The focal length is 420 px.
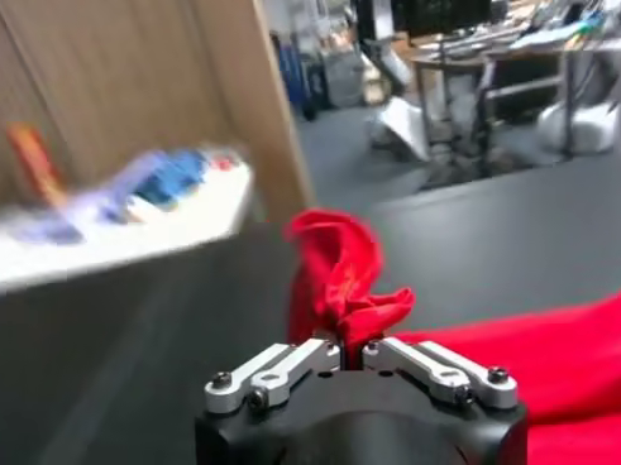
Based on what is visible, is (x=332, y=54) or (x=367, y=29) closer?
(x=367, y=29)

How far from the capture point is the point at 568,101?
2.149 m

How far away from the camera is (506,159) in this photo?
2779 mm

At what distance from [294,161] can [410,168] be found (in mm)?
2291

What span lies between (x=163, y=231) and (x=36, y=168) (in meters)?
0.645

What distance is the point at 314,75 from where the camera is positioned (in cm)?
657.2

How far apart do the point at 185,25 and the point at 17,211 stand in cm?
70.5

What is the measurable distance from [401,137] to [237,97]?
2108 mm

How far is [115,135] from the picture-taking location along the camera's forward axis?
1.314 meters

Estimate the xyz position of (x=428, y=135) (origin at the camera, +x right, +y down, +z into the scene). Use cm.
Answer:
(92.6, -75.9, 322.5)

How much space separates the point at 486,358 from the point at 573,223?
0.251 meters

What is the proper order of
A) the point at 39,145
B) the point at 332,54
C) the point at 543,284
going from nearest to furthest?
the point at 543,284
the point at 39,145
the point at 332,54

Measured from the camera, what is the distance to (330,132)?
16.162 feet

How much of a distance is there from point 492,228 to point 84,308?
51.3 cm

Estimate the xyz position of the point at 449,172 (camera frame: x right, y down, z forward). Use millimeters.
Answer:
(949, -408, 2787)

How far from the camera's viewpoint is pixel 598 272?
363 mm

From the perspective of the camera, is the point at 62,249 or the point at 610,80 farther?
the point at 610,80

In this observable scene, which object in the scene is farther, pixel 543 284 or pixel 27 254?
pixel 27 254

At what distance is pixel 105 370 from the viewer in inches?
16.04

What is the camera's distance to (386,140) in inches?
144.47

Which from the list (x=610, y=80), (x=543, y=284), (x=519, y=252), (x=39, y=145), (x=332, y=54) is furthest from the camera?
(x=332, y=54)

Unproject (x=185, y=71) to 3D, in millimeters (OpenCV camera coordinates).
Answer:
(-387, -499, 1305)

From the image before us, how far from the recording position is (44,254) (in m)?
0.778
